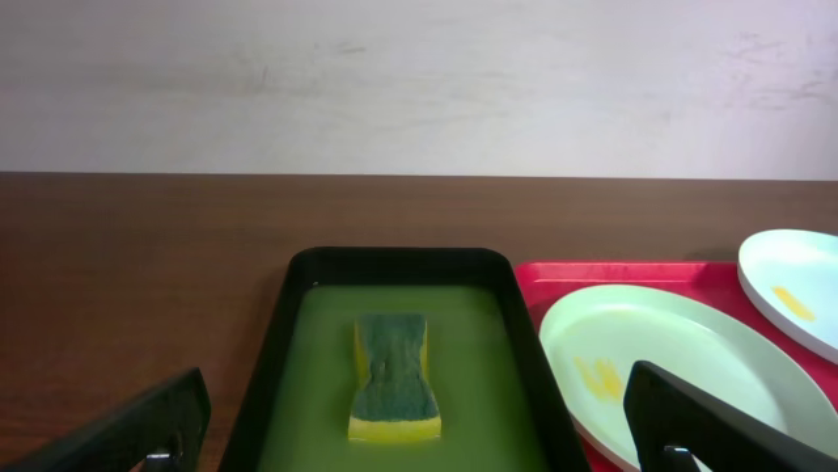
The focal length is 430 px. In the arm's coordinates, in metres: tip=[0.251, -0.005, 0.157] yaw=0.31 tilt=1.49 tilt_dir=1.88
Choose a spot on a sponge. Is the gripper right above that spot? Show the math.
Sponge: pixel (394, 375)
Spot straight below the gripper: below the picture
Error right in the picture ≈ -0.009 m
Error up in the picture ≈ 0.125 m
Picture right, in the arm's axes = (cos(yaw), sin(yaw)) = (cos(0.31), sin(0.31)) = (0.952, 0.305)
Picture up, in the arm's axes = (-sin(yaw), cos(yaw)) = (-0.305, 0.952)
Move = error right × picture right + error up × picture up = -0.009 × (0.952, 0.305) + 0.125 × (-0.305, 0.952) = (-0.047, 0.116) m
Target = tip + move = (0.251, -0.005) + (-0.047, 0.116) = (0.204, 0.111) m
Distance to move = √((-0.047)² + 0.116²) = 0.125 m
Lined up (within 0.02 m)? 0.125 ≥ 0.02, so no
